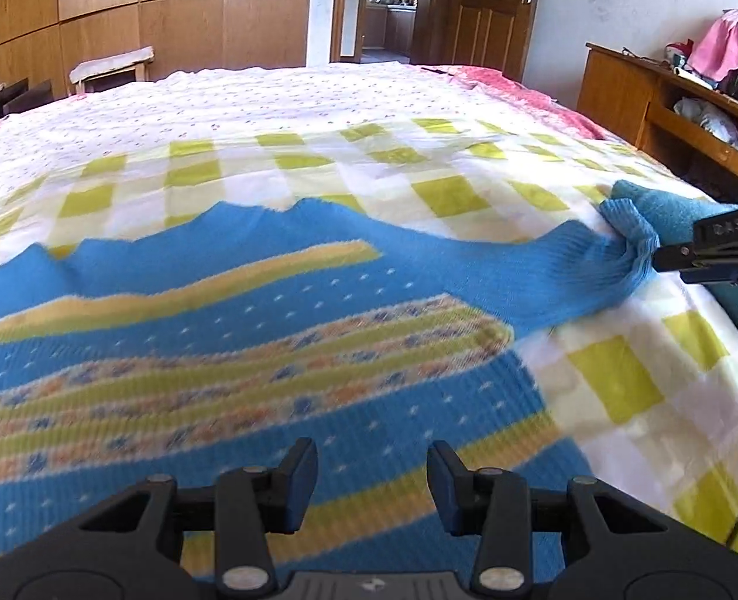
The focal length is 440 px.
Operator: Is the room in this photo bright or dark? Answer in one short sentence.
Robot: The room is bright.
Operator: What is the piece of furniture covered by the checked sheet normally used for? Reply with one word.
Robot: Sleeping
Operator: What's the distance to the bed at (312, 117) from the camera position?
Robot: 0.59 meters.
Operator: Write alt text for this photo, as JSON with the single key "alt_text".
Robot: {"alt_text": "A blue knitted sweater with patterned stripes laid out on a bed, with black gripper jaws in the foreground."}
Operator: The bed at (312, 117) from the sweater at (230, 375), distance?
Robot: 0.49 meters.
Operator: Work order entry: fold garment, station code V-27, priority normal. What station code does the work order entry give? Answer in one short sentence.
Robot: The station code is V-27.
